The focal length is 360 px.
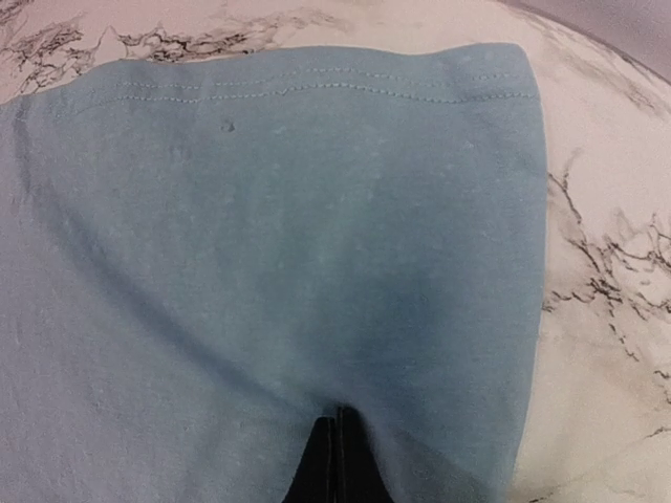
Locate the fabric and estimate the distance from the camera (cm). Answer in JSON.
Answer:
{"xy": [262, 209], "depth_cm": 11.3}

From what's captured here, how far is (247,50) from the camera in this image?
129mm

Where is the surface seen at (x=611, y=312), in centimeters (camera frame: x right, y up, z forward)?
(9.3, -2.1, 9.1)

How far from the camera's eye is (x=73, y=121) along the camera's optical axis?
0.453 feet

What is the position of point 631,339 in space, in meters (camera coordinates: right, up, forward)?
(0.102, -0.030, 0.088)

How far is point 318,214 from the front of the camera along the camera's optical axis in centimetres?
11.0

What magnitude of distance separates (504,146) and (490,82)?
27 mm

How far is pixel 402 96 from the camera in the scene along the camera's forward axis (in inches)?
4.52

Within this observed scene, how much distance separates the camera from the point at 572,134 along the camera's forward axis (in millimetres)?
105

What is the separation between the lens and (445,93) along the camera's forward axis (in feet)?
0.372

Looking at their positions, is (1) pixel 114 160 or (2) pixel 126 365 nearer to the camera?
(2) pixel 126 365

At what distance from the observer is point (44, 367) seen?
10.9 cm

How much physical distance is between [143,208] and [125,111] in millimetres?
51

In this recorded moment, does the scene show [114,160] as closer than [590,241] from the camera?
No

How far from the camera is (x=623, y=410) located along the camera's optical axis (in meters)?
0.084

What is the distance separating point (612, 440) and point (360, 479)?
0.092m

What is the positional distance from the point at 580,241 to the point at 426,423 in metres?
0.075
